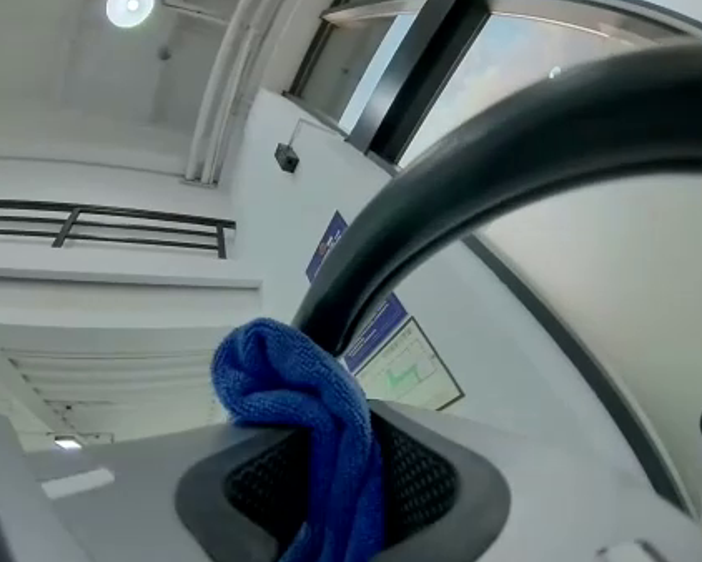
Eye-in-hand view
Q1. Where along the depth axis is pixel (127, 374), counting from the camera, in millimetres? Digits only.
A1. 1503

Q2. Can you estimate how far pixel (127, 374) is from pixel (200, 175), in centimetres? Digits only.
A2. 229.5

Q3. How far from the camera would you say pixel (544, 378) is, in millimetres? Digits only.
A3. 350

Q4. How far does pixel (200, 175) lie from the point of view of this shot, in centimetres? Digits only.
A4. 264.1

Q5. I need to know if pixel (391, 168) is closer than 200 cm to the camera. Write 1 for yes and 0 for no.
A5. 1

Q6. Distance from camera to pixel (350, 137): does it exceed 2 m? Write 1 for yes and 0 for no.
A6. 0

